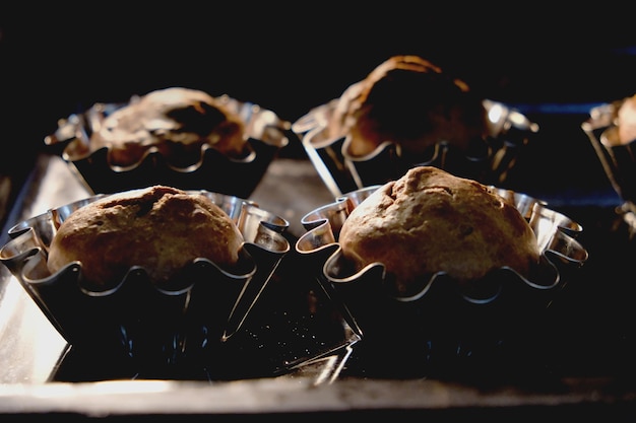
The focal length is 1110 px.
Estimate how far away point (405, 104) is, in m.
0.489
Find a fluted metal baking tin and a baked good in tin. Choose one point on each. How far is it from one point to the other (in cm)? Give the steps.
Fluted metal baking tin: pixel (439, 289), depth ≈ 34.6 cm
Baked good in tin: pixel (438, 229), depth ≈ 37.1 cm
Difference across the image ≈ 1.8 cm
Depth difference = 37.1 - 34.6 = 2.5 cm
Total distance = √(difference across the image² + depth difference²) = √(1.8² + 2.5²) = 3.1 cm
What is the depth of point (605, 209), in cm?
50.0
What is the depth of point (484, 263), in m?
0.365
